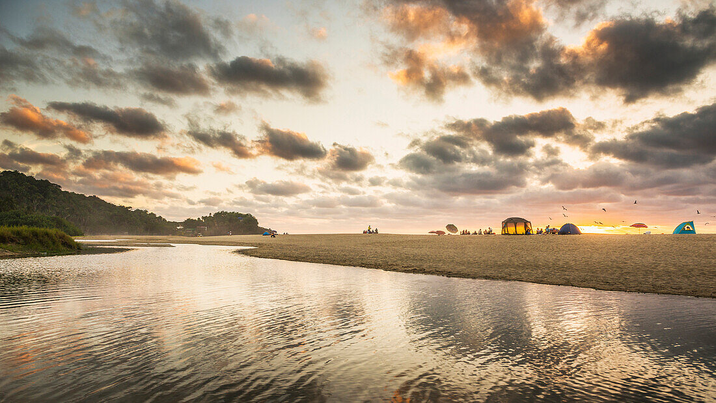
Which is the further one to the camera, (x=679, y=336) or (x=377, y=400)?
(x=679, y=336)

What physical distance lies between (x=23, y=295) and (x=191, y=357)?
13.7 m

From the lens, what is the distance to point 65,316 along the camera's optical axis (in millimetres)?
12828

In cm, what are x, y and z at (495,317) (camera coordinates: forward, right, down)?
(1298, 498, 419)

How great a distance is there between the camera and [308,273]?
2788 centimetres

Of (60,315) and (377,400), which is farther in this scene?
(60,315)

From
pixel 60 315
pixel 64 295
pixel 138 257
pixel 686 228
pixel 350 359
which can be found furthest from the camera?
pixel 686 228

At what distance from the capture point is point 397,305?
600 inches

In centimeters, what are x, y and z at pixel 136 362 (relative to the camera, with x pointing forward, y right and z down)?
(827, -510, 370)

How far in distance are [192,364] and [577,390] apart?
809cm

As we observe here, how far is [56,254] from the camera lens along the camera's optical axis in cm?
4212

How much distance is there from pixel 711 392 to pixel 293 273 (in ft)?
79.0

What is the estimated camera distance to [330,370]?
7824 mm

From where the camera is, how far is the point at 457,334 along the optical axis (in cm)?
1079

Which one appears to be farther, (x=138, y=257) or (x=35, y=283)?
(x=138, y=257)

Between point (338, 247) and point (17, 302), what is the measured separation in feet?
139

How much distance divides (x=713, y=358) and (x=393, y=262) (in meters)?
26.3

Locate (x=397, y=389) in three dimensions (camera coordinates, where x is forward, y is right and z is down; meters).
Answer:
(6.86, 0.75, 3.59)

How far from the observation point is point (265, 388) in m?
6.81

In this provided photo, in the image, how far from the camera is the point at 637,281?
21.0 meters

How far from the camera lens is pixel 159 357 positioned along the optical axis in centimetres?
868

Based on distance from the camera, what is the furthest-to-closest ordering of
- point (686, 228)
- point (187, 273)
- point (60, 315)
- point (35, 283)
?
1. point (686, 228)
2. point (187, 273)
3. point (35, 283)
4. point (60, 315)

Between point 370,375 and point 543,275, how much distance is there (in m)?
21.2
